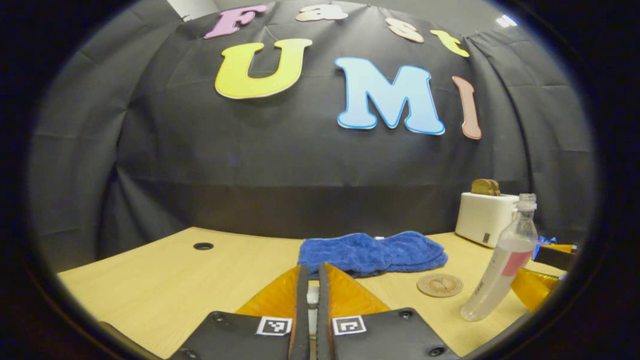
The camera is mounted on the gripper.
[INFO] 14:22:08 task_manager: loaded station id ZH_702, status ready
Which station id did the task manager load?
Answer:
ZH_702
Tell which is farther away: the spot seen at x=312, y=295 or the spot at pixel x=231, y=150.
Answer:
The spot at pixel x=231, y=150.
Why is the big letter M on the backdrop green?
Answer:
It isn't green; it's light blue.
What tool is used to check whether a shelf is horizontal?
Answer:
A spirit level.
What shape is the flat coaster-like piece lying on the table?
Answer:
It is round, like a disc.
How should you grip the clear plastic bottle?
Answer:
Gently, so it isn't crushed.
